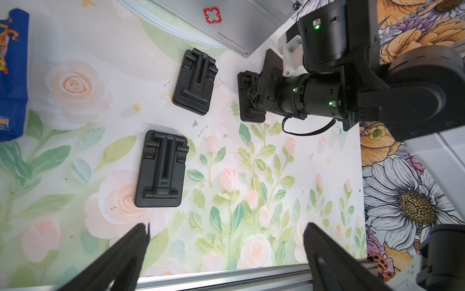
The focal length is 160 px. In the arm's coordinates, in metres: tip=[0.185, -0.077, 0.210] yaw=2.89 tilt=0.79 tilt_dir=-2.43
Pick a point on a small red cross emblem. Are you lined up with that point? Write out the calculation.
Small red cross emblem: at (212, 14)
Spot straight below the gripper: (168, 192)
Error right in the image ≈ 0.066 m
Error up in the image ≈ 0.315 m
Image right, in the arm's axes = (cos(yaw), sin(yaw)) = (cos(2.89), sin(2.89)) = (-0.969, 0.249)
Image up, in the arm's axes = (-sin(yaw), cos(yaw)) = (-0.249, -0.969)
Move = error right * image right + error up * image up = 0.066 * (-0.969, 0.249) + 0.315 * (-0.249, -0.969) = (-0.142, -0.289) m
New position = tip + move = (0.185, -0.077) + (-0.142, -0.289) = (0.043, -0.366) m
Length of the move = sqrt((-0.142)^2 + (-0.289)^2) = 0.322 m
Lined up (within 0.02 m)? 0.322 >= 0.02, so no
